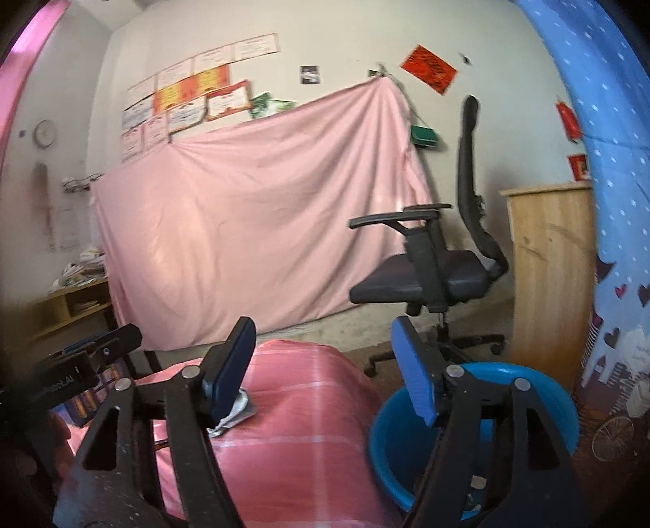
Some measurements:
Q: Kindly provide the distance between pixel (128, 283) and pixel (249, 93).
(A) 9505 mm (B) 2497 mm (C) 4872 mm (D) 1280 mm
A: (D)
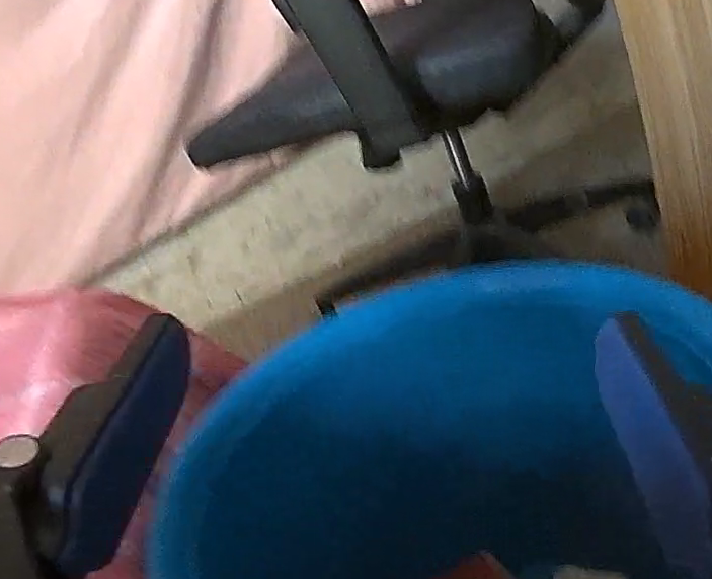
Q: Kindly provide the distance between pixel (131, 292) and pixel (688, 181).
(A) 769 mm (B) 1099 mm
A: (B)
